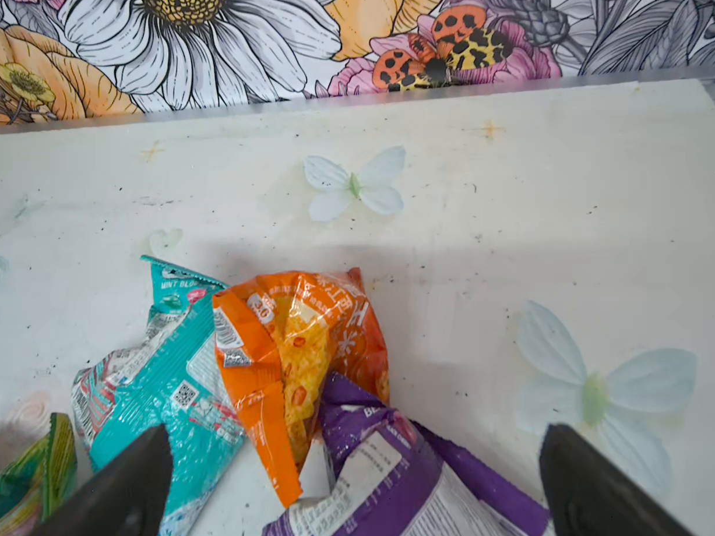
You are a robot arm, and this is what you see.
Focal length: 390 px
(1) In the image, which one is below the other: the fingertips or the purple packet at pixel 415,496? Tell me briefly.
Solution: In the image, the purple packet at pixel 415,496 is below the fingertips.
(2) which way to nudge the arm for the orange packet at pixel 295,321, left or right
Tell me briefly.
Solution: My answer: left.
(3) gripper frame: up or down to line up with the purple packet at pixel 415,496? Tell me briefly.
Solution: It's down.
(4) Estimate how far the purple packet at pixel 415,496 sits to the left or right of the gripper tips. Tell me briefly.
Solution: Looks like 29 mm to the right.
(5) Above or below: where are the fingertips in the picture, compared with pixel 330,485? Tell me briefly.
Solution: The fingertips appear above pixel 330,485 in the picture.
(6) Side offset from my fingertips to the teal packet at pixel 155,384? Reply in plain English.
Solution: For the teal packet at pixel 155,384: 116 mm to the left.
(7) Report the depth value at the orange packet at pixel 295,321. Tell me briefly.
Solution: It's about 237 mm away.
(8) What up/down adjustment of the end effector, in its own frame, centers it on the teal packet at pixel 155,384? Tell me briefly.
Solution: It's 94 mm down.
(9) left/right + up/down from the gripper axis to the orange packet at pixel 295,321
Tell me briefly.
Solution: You'd move 34 mm to the left and 68 mm down.
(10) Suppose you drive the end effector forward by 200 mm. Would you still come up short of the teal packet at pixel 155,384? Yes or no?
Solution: No
